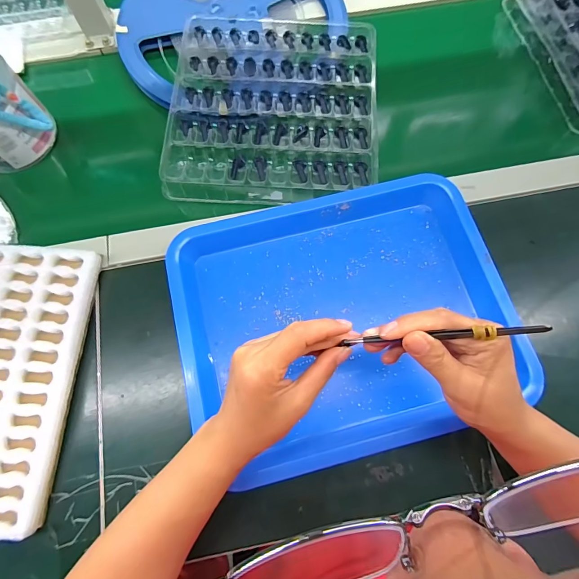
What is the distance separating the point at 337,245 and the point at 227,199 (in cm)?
14.4

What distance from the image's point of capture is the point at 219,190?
1.341 feet

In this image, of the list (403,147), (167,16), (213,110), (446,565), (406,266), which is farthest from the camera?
(403,147)

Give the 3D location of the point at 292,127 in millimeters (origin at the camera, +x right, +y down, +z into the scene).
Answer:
(4, -199, 426)

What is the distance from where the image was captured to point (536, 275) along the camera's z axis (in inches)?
15.58

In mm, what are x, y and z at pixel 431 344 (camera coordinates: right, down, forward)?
(97, 38, 238)

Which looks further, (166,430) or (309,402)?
(166,430)

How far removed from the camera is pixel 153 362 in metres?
0.37

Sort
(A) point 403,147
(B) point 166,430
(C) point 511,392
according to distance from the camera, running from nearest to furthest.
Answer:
(C) point 511,392 < (B) point 166,430 < (A) point 403,147

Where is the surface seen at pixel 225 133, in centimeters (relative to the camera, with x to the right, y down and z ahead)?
(-7.8, -19.0, 42.4)

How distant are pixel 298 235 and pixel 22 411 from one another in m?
0.33

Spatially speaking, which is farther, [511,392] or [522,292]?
[522,292]

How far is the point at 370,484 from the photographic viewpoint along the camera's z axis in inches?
13.03

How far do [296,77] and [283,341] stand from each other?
372 mm

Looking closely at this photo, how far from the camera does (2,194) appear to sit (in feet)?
1.53

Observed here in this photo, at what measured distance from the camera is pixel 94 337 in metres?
0.38

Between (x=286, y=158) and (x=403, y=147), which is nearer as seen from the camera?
(x=286, y=158)

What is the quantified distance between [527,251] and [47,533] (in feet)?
1.89

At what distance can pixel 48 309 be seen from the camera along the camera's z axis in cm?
36.6

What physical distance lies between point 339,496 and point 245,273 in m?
0.24

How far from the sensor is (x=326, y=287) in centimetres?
38.4

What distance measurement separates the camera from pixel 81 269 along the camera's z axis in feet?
1.24

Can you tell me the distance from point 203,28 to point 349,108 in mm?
228
